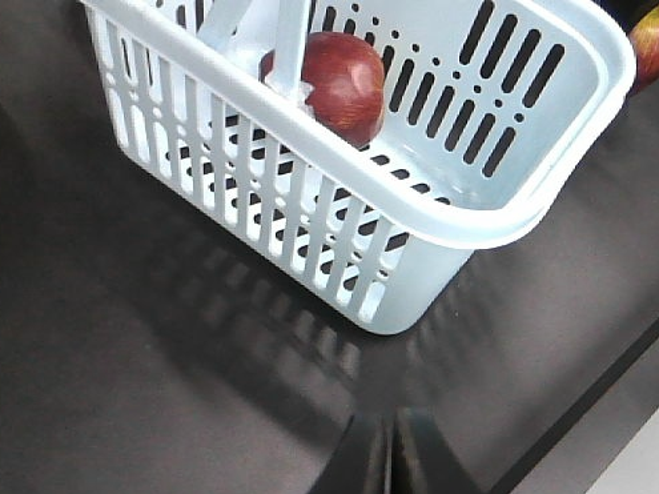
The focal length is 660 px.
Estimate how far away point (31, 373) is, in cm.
33.2
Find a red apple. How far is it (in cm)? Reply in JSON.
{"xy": [342, 67], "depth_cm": 40.8}
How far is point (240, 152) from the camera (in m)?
0.321
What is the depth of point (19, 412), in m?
0.321
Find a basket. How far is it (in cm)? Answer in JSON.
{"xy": [531, 85], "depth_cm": 41.8}
